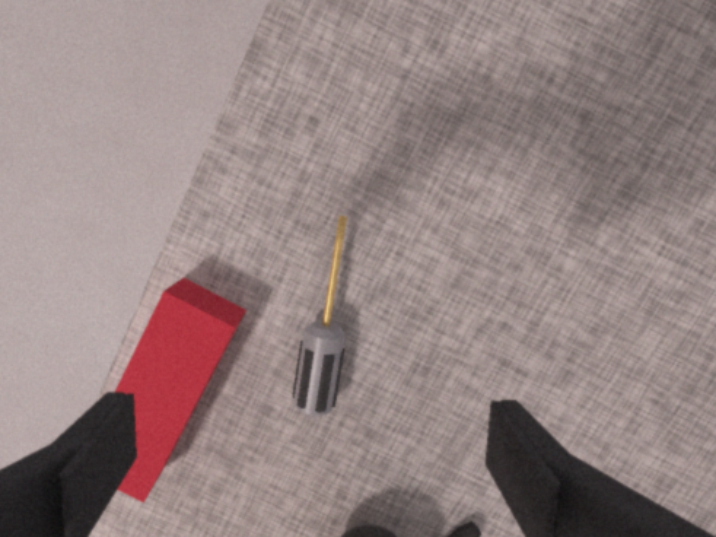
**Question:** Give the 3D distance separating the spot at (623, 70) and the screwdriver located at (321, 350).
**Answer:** Approximately 179 millimetres.

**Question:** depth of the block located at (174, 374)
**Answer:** Approximately 195 millimetres.

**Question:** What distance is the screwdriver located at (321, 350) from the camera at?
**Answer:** Approximately 201 millimetres.

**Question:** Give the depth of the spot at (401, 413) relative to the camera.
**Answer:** Approximately 231 millimetres.

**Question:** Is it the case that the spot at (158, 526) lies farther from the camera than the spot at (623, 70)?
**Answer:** Yes.

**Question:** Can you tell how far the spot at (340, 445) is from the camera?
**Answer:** Approximately 233 millimetres.

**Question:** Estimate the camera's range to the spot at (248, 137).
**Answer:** Approximately 199 millimetres.

